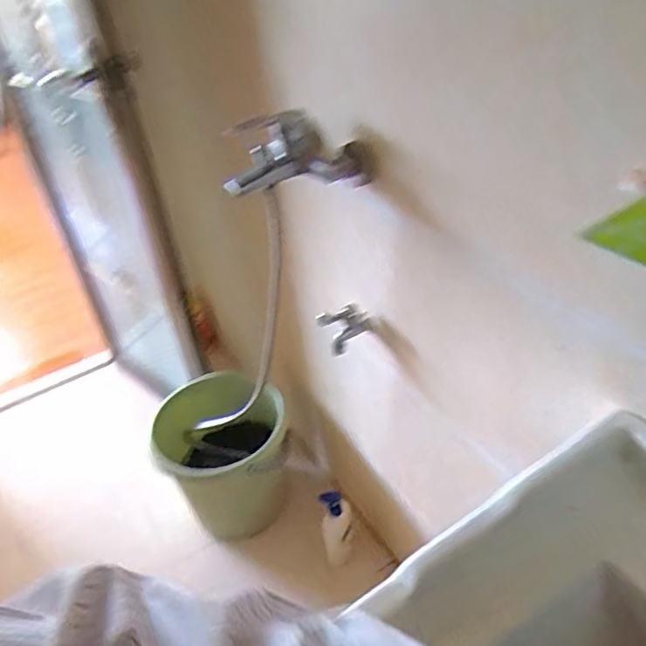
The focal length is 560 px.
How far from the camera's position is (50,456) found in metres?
1.885

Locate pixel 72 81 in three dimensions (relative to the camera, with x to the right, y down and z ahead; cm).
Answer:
(-48.5, -46.6, 108.3)

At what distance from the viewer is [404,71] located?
42.47 inches

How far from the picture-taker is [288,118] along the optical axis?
2.500 ft

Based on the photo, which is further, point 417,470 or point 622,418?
point 417,470

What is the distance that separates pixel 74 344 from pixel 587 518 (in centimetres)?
198.2

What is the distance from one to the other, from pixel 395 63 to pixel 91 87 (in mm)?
587

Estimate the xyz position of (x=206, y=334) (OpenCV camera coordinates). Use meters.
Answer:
(-0.420, 0.043, 2.024)

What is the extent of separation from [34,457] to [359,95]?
1574 millimetres

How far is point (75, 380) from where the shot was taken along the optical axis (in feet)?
6.198

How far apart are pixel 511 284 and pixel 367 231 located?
9.65 inches

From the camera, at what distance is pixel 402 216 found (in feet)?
2.620

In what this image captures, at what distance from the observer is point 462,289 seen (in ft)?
2.607

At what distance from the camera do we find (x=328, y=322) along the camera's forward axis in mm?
928

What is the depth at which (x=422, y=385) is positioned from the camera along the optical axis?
37.66 inches

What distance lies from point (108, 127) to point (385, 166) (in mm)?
765

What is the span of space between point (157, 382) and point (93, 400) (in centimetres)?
21.7

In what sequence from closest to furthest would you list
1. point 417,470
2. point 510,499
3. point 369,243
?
point 510,499
point 369,243
point 417,470

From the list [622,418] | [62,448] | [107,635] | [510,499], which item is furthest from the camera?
[62,448]

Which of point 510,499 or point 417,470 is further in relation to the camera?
point 417,470

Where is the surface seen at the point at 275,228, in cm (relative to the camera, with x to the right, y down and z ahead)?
(-7.5, -14.9, 88.5)

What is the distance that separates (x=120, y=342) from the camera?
79.09 inches

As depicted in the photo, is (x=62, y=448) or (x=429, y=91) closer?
(x=429, y=91)
